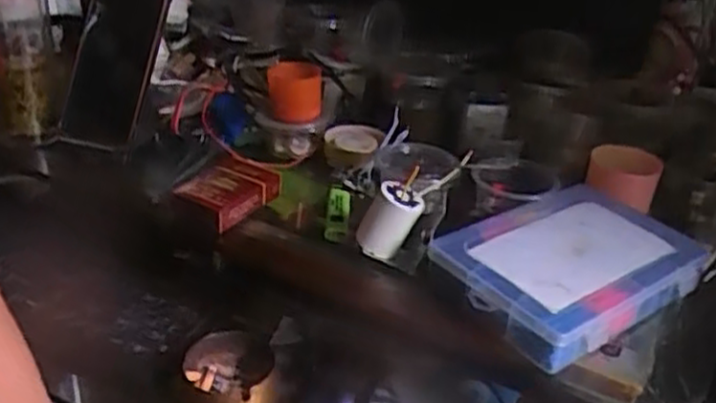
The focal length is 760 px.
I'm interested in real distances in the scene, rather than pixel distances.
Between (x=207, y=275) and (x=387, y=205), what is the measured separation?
0.254 metres

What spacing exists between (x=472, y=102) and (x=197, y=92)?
29.4cm

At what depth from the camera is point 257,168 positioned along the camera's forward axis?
71.5 centimetres

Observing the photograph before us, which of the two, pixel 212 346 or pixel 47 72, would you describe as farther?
pixel 47 72

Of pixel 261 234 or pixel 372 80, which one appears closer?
pixel 261 234

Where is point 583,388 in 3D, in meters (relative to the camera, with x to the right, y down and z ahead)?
(0.153, 0.127, 0.516)

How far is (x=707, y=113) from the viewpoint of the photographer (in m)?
0.825

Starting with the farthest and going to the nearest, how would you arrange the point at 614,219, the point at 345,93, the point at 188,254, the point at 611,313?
the point at 345,93 → the point at 188,254 → the point at 614,219 → the point at 611,313

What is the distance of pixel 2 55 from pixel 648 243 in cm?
62.6

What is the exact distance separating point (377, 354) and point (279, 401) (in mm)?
115

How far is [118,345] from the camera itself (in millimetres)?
686

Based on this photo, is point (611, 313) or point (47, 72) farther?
point (47, 72)

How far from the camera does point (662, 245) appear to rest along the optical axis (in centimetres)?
60.7

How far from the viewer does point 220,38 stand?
0.852 meters

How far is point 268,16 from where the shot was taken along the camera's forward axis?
0.886 m

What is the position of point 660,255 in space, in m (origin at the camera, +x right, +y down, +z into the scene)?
(0.239, 0.042, 0.600)

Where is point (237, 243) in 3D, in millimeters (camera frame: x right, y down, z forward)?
(-102, 36, 641)

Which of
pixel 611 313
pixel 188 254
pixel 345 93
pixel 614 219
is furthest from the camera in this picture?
pixel 345 93

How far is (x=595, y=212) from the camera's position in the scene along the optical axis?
0.650 metres

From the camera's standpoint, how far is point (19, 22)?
2.464 feet

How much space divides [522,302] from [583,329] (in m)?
0.045

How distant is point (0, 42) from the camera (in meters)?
0.750

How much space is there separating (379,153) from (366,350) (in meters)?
0.189
